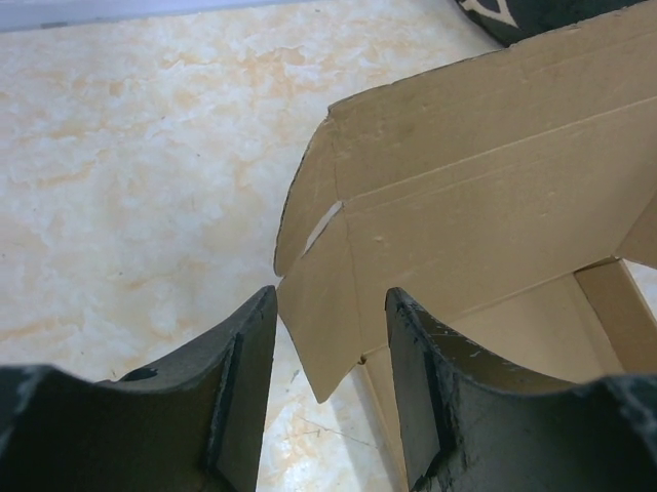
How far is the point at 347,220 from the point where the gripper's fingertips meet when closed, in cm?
6.3

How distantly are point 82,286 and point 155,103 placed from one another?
20.8 centimetres

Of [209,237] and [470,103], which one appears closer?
[470,103]

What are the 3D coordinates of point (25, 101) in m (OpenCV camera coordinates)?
(-0.319, -0.150, 0.411)

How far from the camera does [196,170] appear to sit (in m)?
0.420

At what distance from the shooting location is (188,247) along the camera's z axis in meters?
0.396

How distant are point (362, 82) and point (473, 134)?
333 mm

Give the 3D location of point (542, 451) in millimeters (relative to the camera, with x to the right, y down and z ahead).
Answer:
(24, 24, 46)

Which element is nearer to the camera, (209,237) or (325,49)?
(209,237)

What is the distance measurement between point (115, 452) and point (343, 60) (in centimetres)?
51.2

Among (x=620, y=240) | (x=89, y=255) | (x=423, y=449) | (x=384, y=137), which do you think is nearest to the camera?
(x=423, y=449)

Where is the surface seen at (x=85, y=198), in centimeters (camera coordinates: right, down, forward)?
(-24.5, -4.8, 39.3)

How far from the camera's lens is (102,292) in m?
0.371

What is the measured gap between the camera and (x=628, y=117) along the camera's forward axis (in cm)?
22.2

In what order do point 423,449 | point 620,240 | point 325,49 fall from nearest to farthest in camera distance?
1. point 423,449
2. point 620,240
3. point 325,49

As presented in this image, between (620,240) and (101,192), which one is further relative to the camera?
(101,192)

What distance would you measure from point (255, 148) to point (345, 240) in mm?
265

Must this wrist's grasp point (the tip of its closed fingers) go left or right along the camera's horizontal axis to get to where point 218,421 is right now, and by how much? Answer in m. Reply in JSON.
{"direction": "left", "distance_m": 0.023}

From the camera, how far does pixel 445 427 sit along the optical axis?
0.073 m

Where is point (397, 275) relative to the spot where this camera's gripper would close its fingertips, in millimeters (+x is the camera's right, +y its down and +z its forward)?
(41, 0, 116)

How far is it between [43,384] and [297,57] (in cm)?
50.6

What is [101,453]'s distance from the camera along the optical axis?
44 mm

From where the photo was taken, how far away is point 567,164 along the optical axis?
0.237m

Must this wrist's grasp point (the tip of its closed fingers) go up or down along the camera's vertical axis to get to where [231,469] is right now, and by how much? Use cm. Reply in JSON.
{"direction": "down", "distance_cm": 2.9}

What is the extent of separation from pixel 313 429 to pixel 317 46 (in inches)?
17.04

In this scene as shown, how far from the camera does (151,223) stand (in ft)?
1.301

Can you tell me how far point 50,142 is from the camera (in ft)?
1.322
